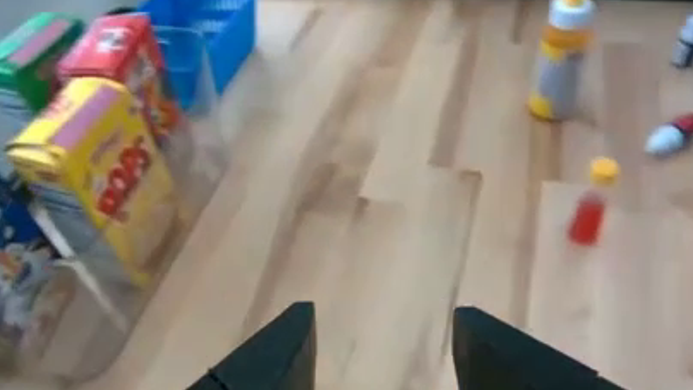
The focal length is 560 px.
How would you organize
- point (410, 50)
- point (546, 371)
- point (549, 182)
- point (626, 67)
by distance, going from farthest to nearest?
point (410, 50) → point (626, 67) → point (549, 182) → point (546, 371)

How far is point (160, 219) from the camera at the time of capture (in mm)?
396

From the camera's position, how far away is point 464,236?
1.301ft

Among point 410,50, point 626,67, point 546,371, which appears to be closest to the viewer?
point 546,371

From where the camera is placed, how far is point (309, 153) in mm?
475

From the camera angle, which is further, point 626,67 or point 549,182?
point 626,67

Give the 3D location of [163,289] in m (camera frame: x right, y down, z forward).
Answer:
(-0.130, 0.067, 0.389)

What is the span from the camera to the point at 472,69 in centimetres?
53.5

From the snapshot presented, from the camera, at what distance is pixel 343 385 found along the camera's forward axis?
0.33 m

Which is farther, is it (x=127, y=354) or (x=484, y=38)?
(x=484, y=38)

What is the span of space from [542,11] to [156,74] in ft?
1.32

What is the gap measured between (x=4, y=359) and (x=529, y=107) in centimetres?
44.3

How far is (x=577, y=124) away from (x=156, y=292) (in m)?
0.36

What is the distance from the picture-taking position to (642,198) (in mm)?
405

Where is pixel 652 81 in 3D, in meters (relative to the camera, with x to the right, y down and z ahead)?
(0.269, -0.099, 0.498)

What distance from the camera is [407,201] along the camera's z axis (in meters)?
0.42

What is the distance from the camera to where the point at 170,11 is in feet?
1.97

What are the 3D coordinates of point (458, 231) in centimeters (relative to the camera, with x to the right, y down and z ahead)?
(8.0, 2.6, 40.0)

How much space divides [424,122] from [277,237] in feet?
0.55

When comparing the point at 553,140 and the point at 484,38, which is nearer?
the point at 553,140

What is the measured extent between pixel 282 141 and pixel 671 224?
0.31 metres

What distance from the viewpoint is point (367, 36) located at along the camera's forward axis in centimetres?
59.2

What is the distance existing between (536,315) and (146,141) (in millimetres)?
276
